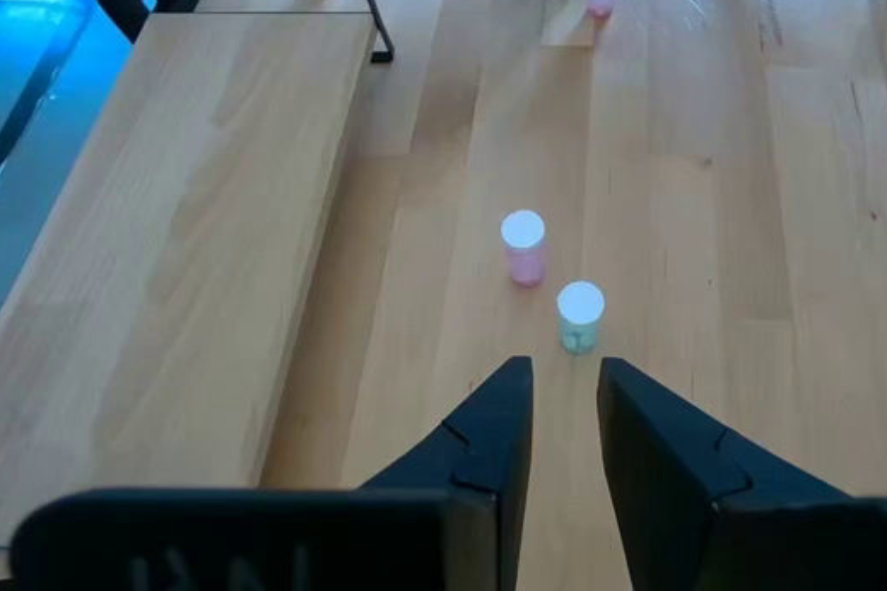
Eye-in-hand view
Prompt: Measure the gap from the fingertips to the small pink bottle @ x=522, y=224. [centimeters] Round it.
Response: 24 centimeters.

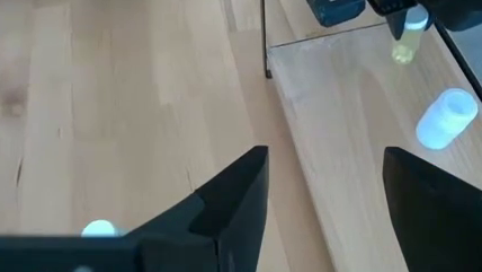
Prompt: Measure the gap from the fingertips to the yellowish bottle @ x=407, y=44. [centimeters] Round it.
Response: 27 centimeters.

